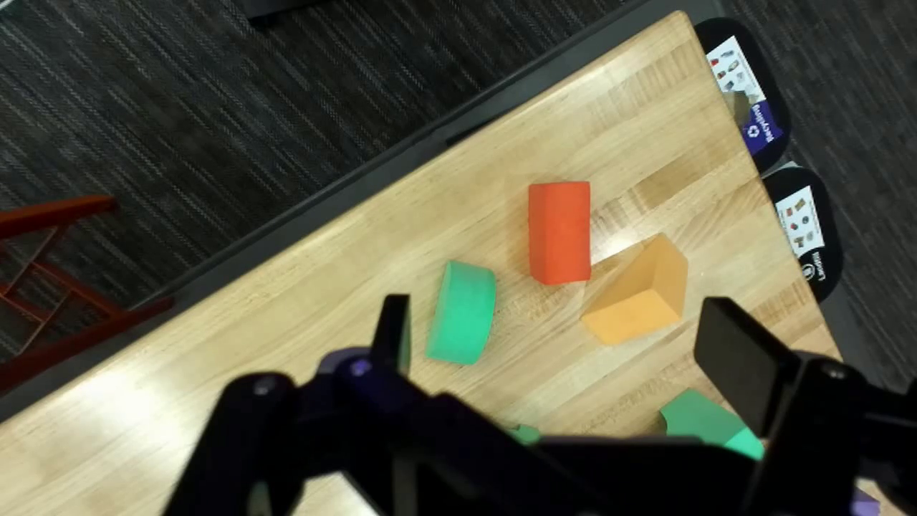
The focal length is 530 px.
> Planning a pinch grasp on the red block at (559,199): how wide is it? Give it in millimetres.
45 millimeters
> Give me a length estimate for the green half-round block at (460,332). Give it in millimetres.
74 millimeters
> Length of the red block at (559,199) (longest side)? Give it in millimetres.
74 millimeters
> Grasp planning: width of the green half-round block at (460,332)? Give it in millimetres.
41 millimeters
